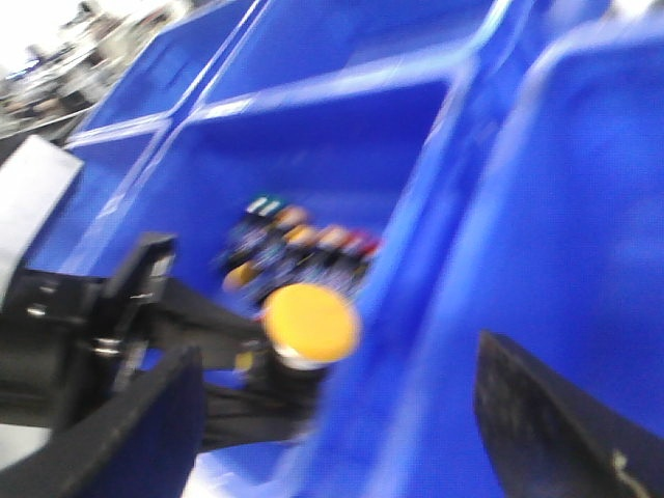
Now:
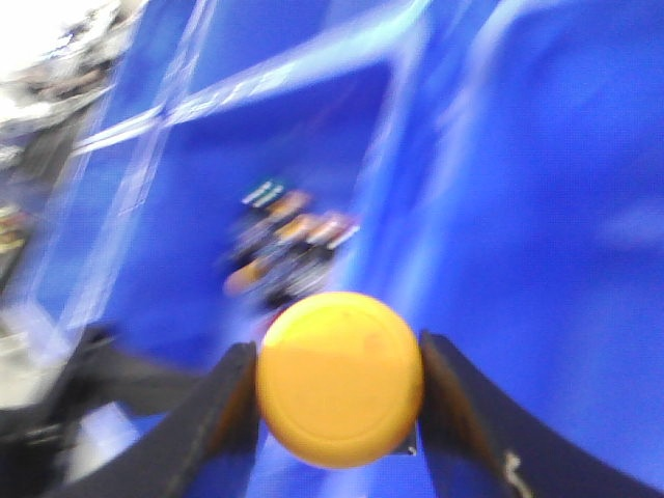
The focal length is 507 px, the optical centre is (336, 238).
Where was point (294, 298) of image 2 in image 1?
hidden
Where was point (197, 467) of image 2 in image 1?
on the gripper
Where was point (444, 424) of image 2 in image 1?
on the gripper
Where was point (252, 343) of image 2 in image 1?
on the gripper
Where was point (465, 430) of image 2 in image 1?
on the gripper
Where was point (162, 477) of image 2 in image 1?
on the gripper
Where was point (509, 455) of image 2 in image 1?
on the gripper
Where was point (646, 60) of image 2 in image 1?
out of view
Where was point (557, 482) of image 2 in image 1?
on the gripper
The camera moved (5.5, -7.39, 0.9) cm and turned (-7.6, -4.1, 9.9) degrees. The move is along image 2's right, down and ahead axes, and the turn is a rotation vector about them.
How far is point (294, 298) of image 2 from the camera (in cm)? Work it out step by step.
Match in image 1: hidden, so can't triangulate
Estimated depth ≈ 52.0 cm
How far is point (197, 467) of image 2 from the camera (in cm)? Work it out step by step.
Match in image 1: it moves with the camera, so can't triangulate
Estimated depth ≈ 7.0 cm
